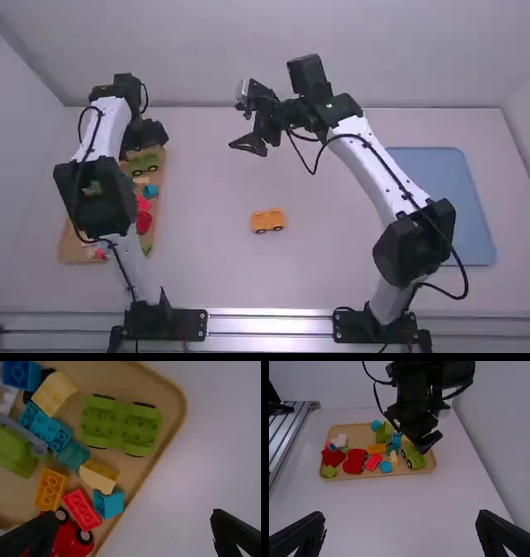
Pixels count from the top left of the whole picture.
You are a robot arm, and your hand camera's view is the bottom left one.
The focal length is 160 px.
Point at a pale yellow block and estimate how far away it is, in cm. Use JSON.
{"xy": [54, 393], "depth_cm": 18.3}
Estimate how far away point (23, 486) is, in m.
0.243
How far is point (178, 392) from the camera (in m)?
0.186
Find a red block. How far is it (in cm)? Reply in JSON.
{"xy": [81, 508], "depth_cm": 23.1}
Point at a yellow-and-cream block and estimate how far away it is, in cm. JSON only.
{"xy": [99, 475], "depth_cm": 19.3}
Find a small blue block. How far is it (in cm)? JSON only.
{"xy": [109, 503], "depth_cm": 20.7}
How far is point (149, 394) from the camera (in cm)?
19.1
